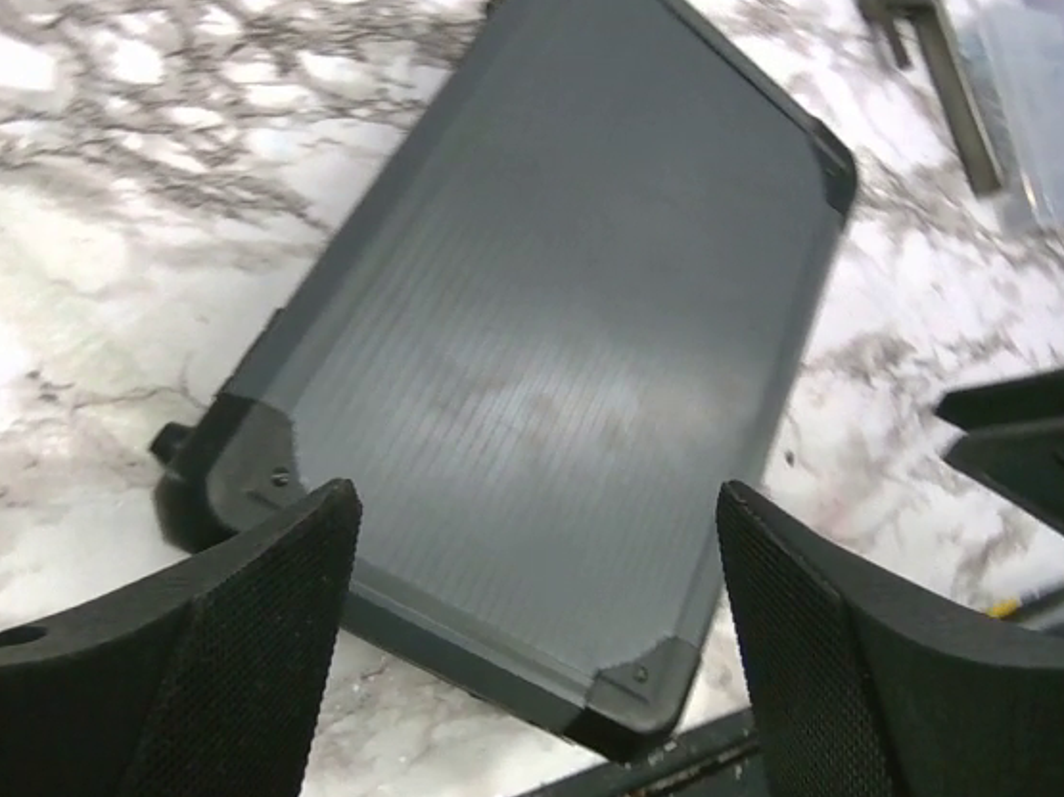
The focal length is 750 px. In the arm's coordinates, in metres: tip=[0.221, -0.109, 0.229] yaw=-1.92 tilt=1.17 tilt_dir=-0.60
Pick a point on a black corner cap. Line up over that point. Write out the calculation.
Black corner cap: pixel (633, 704)
Where the gripper would land: (370, 528)
Error right in the picture: about 0.102 m
Error up in the picture: about -0.063 m
Picture right, in the arm's axes = (cos(yaw), sin(yaw)) = (cos(-1.92), sin(-1.92)) = (-0.342, -0.940)
Picture up, in the arm's axes = (-sin(yaw), cos(yaw)) = (0.940, -0.342)
Move = error right * picture right + error up * picture up = 0.102 * (-0.342, -0.940) + (-0.063) * (0.940, -0.342) = (-0.094, -0.074) m
Target = tip + move = (0.221, -0.109) + (-0.094, -0.074) = (0.127, -0.183) m
Length of the move = sqrt((-0.094)^2 + (-0.074)^2) = 0.120 m
Lined up before the move (within 0.02 m)? 0.120 >= 0.02, so no
